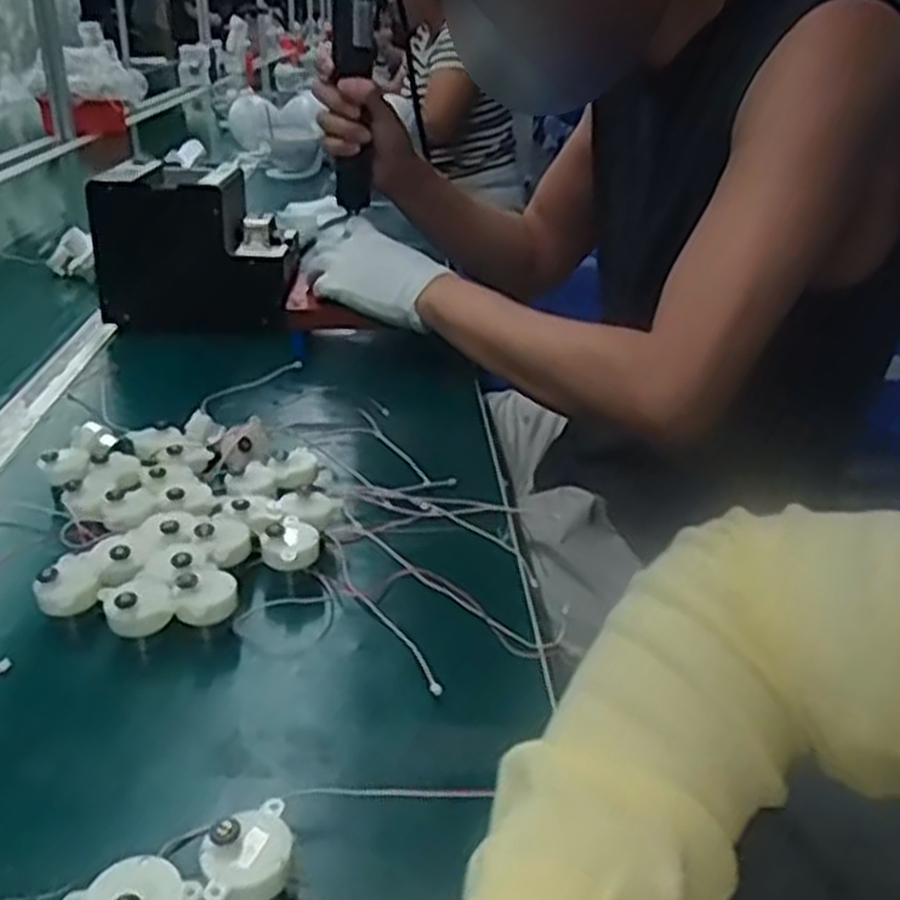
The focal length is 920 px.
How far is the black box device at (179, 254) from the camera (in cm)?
90.9
